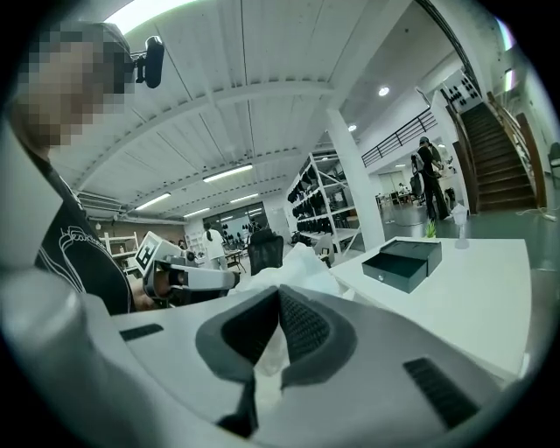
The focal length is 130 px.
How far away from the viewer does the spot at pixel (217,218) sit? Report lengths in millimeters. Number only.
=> 4590
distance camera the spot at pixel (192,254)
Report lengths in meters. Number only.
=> 0.217
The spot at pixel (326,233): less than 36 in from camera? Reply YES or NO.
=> NO
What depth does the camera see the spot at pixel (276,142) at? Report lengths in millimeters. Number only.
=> 2679
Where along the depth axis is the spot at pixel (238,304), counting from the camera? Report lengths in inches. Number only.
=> 2.7
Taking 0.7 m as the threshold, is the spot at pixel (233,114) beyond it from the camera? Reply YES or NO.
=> YES
